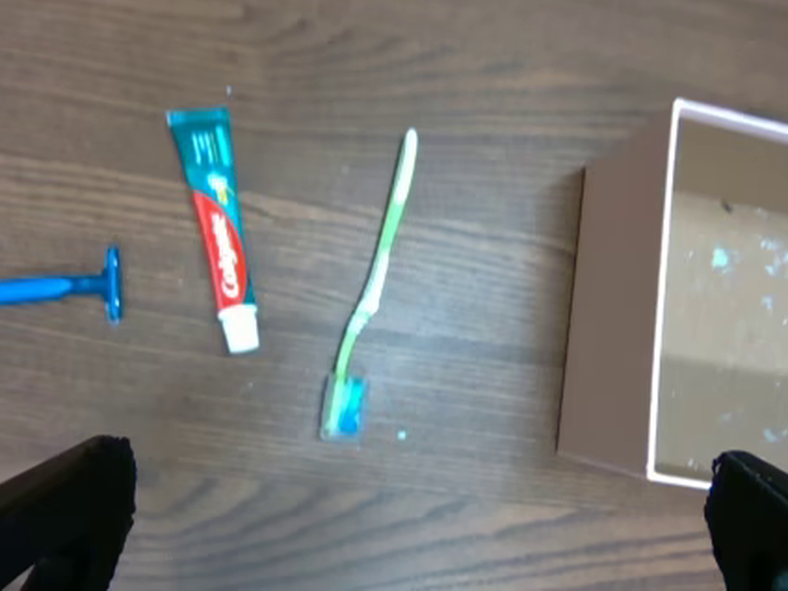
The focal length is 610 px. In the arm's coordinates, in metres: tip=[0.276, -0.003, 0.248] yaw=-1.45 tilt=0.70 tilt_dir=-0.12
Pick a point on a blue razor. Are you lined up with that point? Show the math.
Blue razor: pixel (30, 290)
Where the gripper would land if it went straight down: (329, 413)
Error right in the picture ≈ -0.158 m
Error up in the picture ≈ 0.061 m
Picture right, in the arm's axes = (cos(yaw), sin(yaw)) = (cos(-1.45), sin(-1.45)) = (0.121, -0.993)
Picture up, in the arm's axes = (-sin(yaw), cos(yaw)) = (0.993, 0.121)
Move = error right · picture right + error up · picture up = -0.158 · (0.121, -0.993) + 0.061 · (0.993, 0.121) = (0.041, 0.164) m
New position = tip + move = (0.276, -0.003) + (0.041, 0.164) = (0.317, 0.161) m
Distance to move = √(0.041² + 0.164²) = 0.169 m
Lined up (within 0.02 m)? 0.169 ≥ 0.02, so no
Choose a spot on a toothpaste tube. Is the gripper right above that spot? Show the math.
Toothpaste tube: pixel (199, 127)
Where the gripper would land if it went straight down: (329, 413)
Error right in the picture ≈ -0.082 m
Error up in the picture ≈ 0.162 m
Picture right, in the arm's axes = (cos(yaw), sin(yaw)) = (cos(-1.45), sin(-1.45)) = (0.121, -0.993)
Picture up, in the arm's axes = (-sin(yaw), cos(yaw)) = (0.993, 0.121)
Move = error right · picture right + error up · picture up = -0.082 · (0.121, -0.993) + 0.162 · (0.993, 0.121) = (0.151, 0.101) m
New position = tip + move = (0.276, -0.003) + (0.151, 0.101) = (0.427, 0.098) m
Distance to move = √(0.151² + 0.101²) = 0.182 m
Lined up (within 0.02 m)? 0.182 ≥ 0.02, so no
